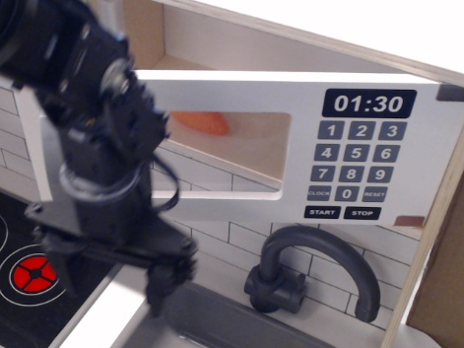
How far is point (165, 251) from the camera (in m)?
0.331
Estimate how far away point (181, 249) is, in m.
0.332
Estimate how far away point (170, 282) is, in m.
0.345
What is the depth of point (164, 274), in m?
0.339
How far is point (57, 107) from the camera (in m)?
0.291
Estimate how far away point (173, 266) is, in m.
0.342
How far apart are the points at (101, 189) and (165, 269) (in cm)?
6.8
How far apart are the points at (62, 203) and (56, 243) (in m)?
0.024
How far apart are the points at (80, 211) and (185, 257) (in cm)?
6.3
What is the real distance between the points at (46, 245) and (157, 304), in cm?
7.5
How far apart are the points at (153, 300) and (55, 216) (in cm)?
7.7
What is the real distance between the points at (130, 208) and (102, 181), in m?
0.039
